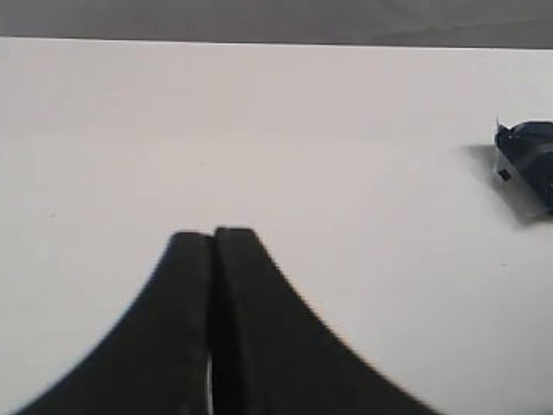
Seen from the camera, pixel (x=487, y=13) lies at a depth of 964 millimetres.
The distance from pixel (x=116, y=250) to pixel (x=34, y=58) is 288 millimetres.
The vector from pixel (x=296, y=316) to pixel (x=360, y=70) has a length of 547 millimetres.
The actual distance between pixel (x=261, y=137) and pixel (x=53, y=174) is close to 144 millimetres.
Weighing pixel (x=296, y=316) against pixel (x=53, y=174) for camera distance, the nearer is pixel (x=296, y=316).
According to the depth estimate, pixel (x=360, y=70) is 621 millimetres from the camera.
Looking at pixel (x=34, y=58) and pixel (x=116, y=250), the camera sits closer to pixel (x=116, y=250).
